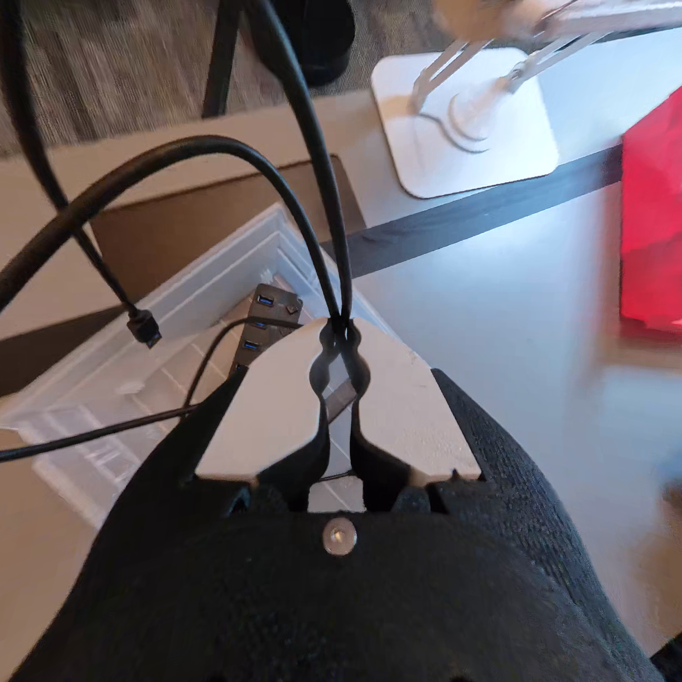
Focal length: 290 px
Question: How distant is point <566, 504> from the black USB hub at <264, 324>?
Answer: 41.0 cm

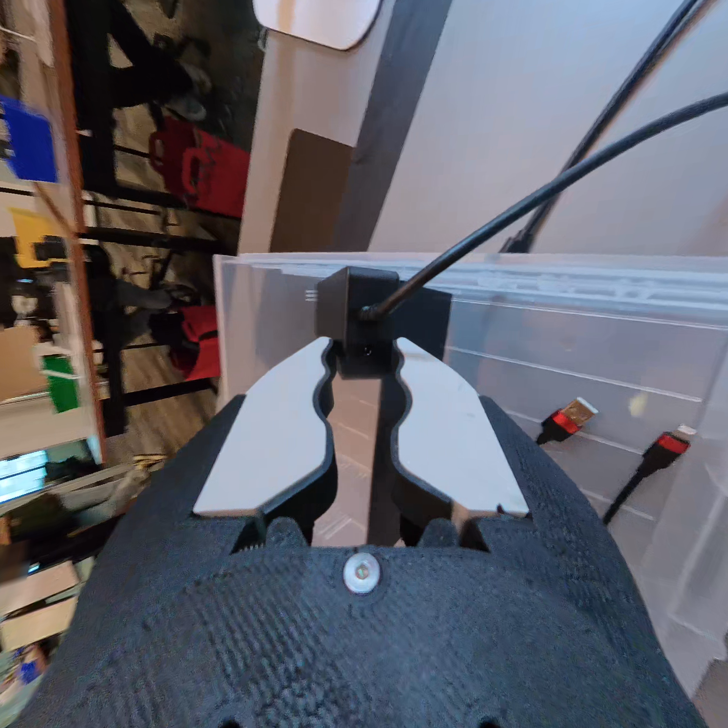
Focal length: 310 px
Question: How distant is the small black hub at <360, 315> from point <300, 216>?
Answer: 23.2 cm

